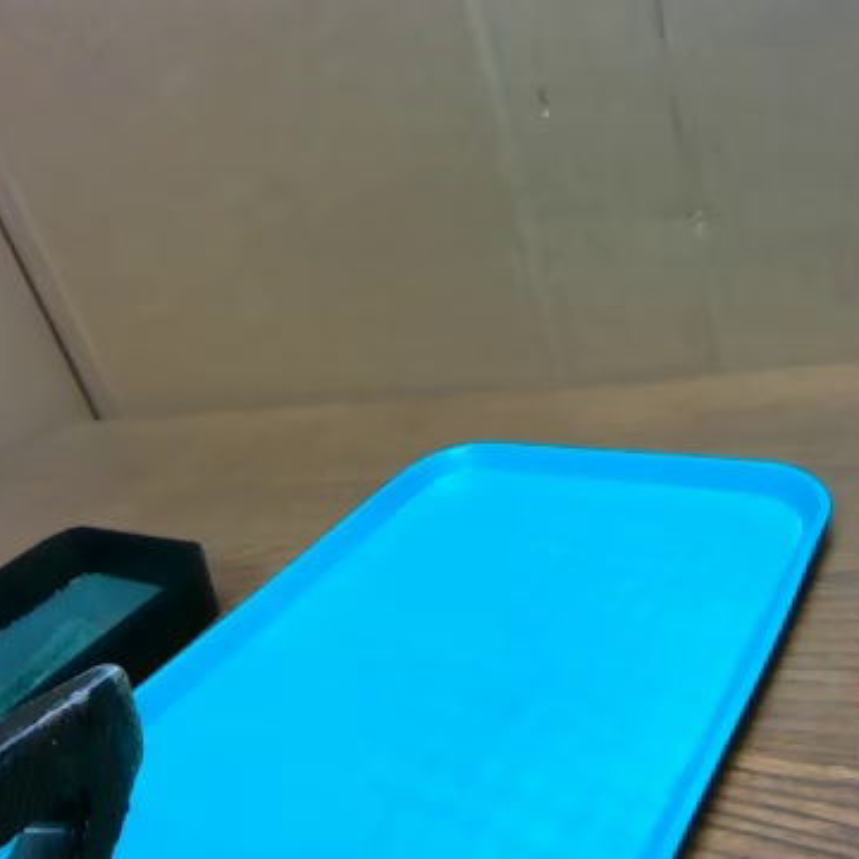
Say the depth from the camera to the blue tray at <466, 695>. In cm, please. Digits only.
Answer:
36.3
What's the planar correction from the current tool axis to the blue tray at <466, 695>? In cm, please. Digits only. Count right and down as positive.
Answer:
-1.9, 19.4
